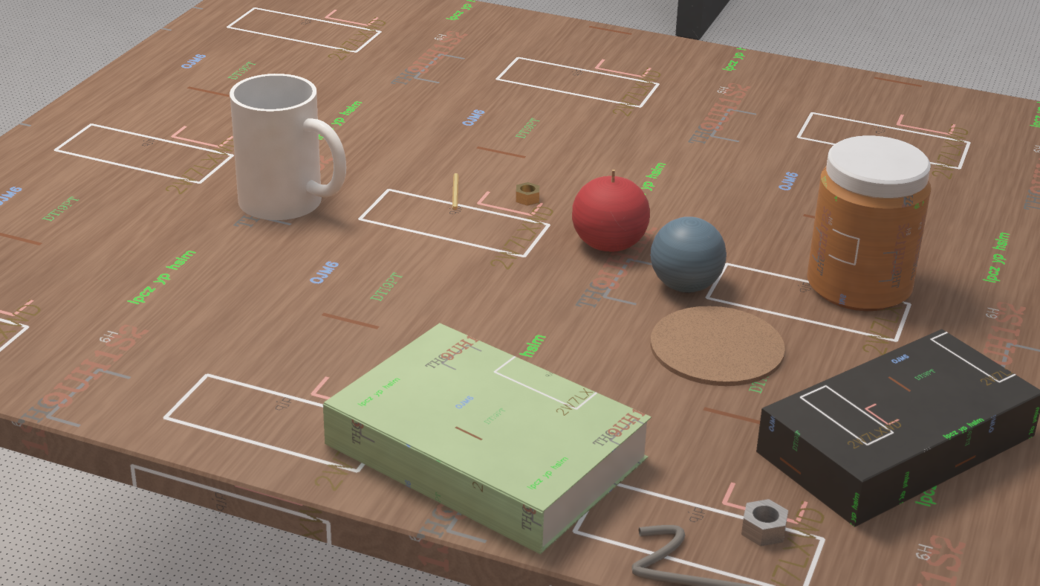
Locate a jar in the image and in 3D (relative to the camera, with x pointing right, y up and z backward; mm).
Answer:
(869, 222), at (251, 50, -1182)

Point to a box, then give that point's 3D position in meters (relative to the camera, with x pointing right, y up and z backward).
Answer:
[897,425], at (0.240, -0.084, -1.046)

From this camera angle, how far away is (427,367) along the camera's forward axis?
3.592 ft

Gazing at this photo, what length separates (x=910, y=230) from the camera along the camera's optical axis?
1.19m

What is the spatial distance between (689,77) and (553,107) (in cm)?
14.8

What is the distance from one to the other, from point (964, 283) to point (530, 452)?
0.43m

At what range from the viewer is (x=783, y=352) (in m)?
1.17

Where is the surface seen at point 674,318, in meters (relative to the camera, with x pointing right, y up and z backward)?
(0.113, -0.019, -1.206)

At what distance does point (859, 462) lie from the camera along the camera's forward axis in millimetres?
1013

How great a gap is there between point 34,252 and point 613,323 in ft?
1.48

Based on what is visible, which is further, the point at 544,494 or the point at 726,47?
the point at 726,47

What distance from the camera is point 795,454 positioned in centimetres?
104.5

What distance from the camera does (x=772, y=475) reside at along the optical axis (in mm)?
1060

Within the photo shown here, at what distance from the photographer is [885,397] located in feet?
3.52

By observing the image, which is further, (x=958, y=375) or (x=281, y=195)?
(x=281, y=195)

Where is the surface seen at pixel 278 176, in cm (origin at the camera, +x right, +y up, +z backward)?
(-19.1, 9.2, -130.0)

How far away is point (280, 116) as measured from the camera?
4.174ft

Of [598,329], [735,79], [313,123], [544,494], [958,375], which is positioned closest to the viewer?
[544,494]

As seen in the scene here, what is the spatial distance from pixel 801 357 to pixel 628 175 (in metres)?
0.29
